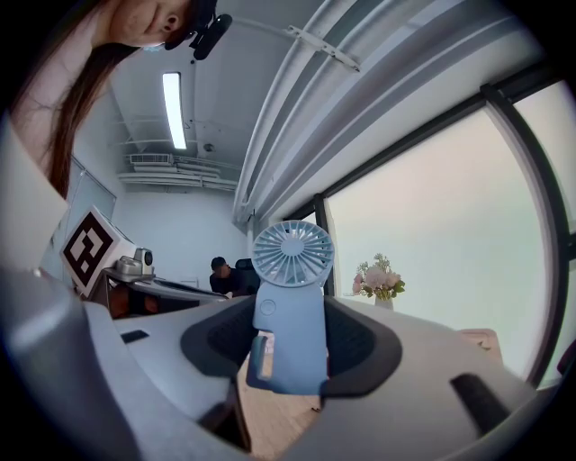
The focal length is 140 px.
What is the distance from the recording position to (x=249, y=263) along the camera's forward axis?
2131 mm

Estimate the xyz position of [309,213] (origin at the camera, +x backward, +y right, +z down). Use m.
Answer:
(-1.700, 0.236, -0.217)

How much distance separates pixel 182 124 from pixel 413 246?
8.990 feet

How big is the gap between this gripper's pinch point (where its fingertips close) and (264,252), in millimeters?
38

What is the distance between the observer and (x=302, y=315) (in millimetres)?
84

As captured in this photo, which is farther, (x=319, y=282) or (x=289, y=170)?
(x=289, y=170)

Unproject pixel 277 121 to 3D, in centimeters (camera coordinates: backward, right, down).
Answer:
(-86.8, -9.6, -83.2)

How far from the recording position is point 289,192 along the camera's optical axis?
157.8cm

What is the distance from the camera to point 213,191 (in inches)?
114.31

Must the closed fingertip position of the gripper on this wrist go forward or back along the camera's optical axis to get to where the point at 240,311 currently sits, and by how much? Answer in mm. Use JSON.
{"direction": "back", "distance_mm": 34}

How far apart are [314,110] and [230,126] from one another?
76.56 inches

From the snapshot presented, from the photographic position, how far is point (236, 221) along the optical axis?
296.8cm

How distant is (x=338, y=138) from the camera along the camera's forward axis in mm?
852

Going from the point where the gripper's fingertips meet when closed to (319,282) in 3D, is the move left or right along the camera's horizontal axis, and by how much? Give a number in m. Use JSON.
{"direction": "right", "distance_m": 0.028}

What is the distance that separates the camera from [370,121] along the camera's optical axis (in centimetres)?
60.7

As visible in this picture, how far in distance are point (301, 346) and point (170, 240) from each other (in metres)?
3.330

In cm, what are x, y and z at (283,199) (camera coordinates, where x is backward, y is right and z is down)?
(-171.7, -8.2, -40.4)

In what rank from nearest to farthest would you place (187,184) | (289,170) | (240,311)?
(240,311) → (289,170) → (187,184)

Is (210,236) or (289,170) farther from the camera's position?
(210,236)

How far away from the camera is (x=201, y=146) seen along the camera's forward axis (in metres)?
2.133

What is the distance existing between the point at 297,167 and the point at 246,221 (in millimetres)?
1938

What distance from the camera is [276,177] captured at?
59.55 inches

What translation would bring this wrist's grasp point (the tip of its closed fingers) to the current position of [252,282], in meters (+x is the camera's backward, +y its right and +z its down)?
(-1.841, -0.564, 0.719)

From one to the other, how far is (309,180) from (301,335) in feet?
4.149

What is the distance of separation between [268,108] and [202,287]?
303.5 cm

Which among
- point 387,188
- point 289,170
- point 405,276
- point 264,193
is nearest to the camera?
point 405,276
